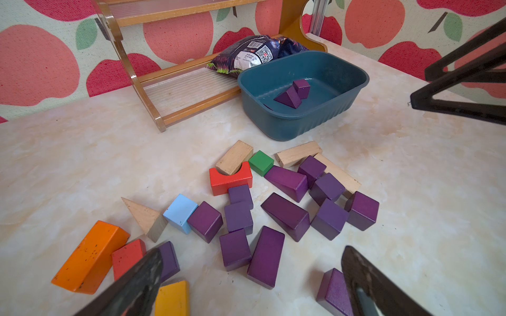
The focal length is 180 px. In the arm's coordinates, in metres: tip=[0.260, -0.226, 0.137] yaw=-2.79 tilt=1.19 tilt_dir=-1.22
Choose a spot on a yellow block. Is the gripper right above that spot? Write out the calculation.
Yellow block: pixel (173, 299)
Spot straight below the gripper: (248, 287)
Gap right in the image ≈ -0.073 m
Gap up in the image ≈ -0.010 m
Image right, in the arm's axes = (cos(yaw), sin(yaw)) = (cos(-2.79), sin(-2.79)) = (-0.939, -0.344)
Image up, in the arm's axes = (-sin(yaw), cos(yaw)) = (0.344, -0.939)
Move = gap right × image right + gap up × image up = -0.073 × (-0.939, -0.344) + (-0.010) × (0.344, -0.939) = (0.065, 0.035) m
New position = tip + move = (0.260, -0.226) + (0.065, 0.035) = (0.325, -0.191) m
Length of the move = √(0.065² + 0.035²) = 0.074 m
Lined up (within 0.02 m)? 0.074 ≥ 0.02, so no
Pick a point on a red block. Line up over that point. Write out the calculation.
Red block: pixel (127, 256)
Spot straight below the gripper: (248, 287)
Gap right in the image ≈ -0.132 m
Gap up in the image ≈ 0.025 m
Image right, in the arm's axes = (cos(yaw), sin(yaw)) = (cos(-2.79), sin(-2.79)) = (-0.939, -0.344)
Image up, in the arm's axes = (-sin(yaw), cos(yaw)) = (0.344, -0.939)
Move = gap right × image right + gap up × image up = -0.132 × (-0.939, -0.344) + 0.025 × (0.344, -0.939) = (0.133, 0.022) m
New position = tip + move = (0.260, -0.226) + (0.133, 0.022) = (0.393, -0.204) m
Length of the move = √(0.133² + 0.022²) = 0.135 m
Lined up to begin with (within 0.02 m)? 0.135 ≥ 0.02, so no
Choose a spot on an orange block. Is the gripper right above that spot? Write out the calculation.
Orange block: pixel (79, 277)
Spot straight below the gripper: (248, 287)
Gap right in the image ≈ -0.162 m
Gap up in the image ≈ 0.004 m
Image right, in the arm's axes = (cos(yaw), sin(yaw)) = (cos(-2.79), sin(-2.79)) = (-0.939, -0.344)
Image up, in the arm's axes = (-sin(yaw), cos(yaw)) = (0.344, -0.939)
Move = gap right × image right + gap up × image up = -0.162 × (-0.939, -0.344) + 0.004 × (0.344, -0.939) = (0.153, 0.052) m
New position = tip + move = (0.260, -0.226) + (0.153, 0.052) = (0.413, -0.174) m
Length of the move = √(0.153² + 0.052²) = 0.162 m
Lined up (within 0.02 m)? 0.162 ≥ 0.02, so no
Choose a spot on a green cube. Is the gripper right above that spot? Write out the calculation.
Green cube: pixel (261, 161)
Spot straight below the gripper: (248, 287)
Gap right in the image ≈ 0.019 m
Gap up in the image ≈ 0.150 m
Image right, in the arm's axes = (cos(yaw), sin(yaw)) = (cos(-2.79), sin(-2.79)) = (-0.939, -0.344)
Image up, in the arm's axes = (-sin(yaw), cos(yaw)) = (0.344, -0.939)
Move = gap right × image right + gap up × image up = 0.019 × (-0.939, -0.344) + 0.150 × (0.344, -0.939) = (0.034, -0.147) m
New position = tip + move = (0.260, -0.226) + (0.034, -0.147) = (0.294, -0.373) m
Length of the move = √(0.034² + (-0.147)²) = 0.151 m
Lined up (within 0.02 m)? 0.151 ≥ 0.02, so no
